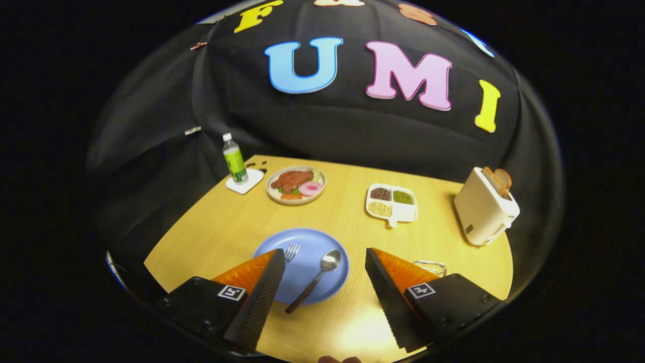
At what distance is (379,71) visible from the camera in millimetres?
400

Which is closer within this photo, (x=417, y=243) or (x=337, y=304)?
(x=337, y=304)

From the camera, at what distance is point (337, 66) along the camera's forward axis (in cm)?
41.5

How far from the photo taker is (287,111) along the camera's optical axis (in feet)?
1.924

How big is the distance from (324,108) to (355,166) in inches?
11.32

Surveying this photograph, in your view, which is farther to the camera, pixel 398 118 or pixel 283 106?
pixel 283 106

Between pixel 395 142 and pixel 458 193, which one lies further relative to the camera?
pixel 395 142

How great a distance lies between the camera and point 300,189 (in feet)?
1.700

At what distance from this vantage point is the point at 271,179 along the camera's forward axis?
1.820 feet

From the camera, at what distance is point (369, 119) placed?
0.544m

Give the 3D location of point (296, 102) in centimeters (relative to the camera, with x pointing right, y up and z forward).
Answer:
(-11.6, 38.1, 55.3)

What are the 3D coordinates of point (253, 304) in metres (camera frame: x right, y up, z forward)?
(-0.039, -0.072, 0.060)

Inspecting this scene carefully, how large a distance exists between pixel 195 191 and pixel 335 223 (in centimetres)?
86.0

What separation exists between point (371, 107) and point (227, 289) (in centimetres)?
63.4

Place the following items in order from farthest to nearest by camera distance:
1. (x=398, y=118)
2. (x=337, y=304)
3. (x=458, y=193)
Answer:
(x=398, y=118)
(x=458, y=193)
(x=337, y=304)

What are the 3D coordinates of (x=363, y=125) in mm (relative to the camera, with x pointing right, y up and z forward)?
(138, 269, 564)

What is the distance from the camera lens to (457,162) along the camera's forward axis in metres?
0.555

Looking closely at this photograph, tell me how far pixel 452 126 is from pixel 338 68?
1.635 ft

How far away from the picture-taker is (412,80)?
0.391 meters

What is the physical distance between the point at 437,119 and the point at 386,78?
0.840 ft

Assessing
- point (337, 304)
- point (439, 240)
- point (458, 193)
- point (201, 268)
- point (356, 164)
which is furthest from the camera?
point (356, 164)

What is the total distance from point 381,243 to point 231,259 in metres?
0.363

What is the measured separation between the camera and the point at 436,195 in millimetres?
485
